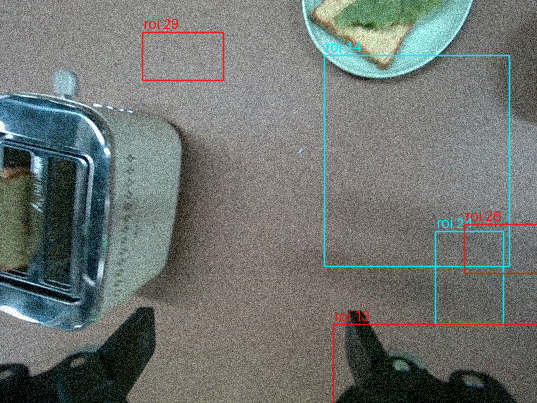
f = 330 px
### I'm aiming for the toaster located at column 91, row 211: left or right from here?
left

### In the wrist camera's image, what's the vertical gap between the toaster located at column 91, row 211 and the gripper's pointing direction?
0.042 m up

